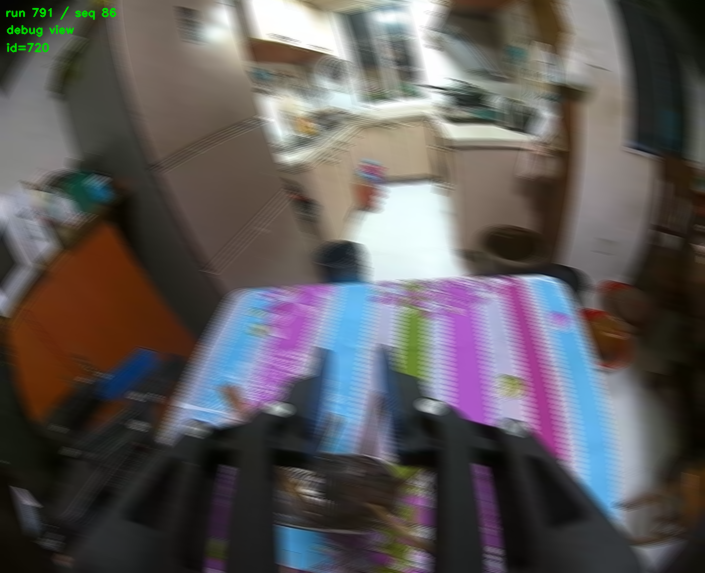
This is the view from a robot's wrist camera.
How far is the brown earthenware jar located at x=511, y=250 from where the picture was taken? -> 135.8 centimeters
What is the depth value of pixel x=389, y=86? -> 258.3 centimeters
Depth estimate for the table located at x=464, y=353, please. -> 40.0 centimeters
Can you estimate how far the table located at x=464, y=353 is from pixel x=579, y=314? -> 115.1 centimeters
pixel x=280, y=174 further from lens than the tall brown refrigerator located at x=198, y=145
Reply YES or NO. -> YES
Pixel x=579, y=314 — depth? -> 101.9 centimeters
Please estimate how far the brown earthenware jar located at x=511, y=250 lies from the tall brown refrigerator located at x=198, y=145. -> 155.9 centimeters
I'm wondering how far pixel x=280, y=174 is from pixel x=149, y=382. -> 107.7 centimeters
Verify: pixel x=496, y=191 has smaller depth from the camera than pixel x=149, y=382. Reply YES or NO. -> NO
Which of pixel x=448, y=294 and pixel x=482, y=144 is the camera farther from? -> pixel x=482, y=144
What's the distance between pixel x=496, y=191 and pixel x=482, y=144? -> 28.7 centimeters
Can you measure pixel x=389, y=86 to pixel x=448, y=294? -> 318.4 centimeters
